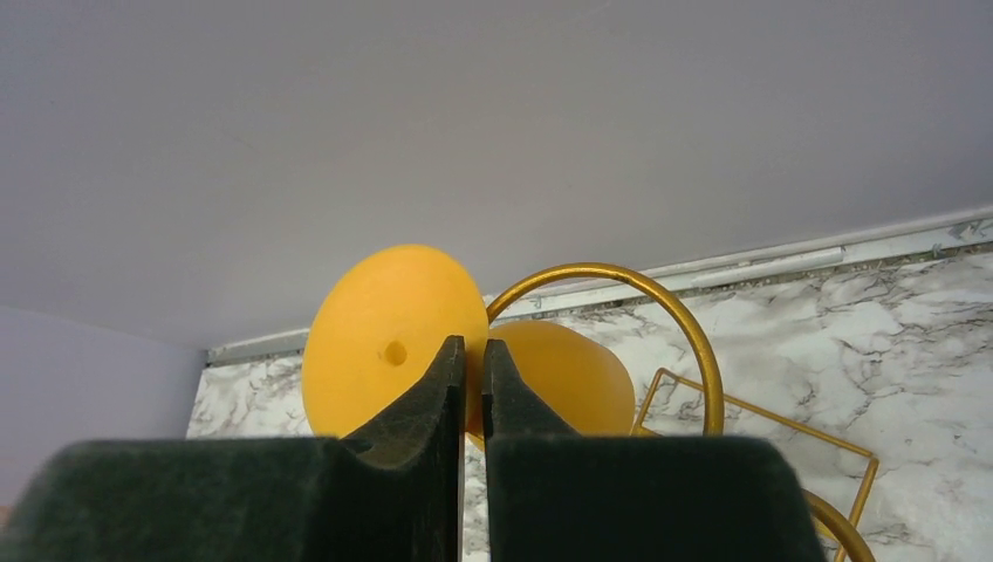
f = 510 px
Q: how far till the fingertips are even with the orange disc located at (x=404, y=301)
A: 2.3 cm
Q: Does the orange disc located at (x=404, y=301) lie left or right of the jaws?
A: Left
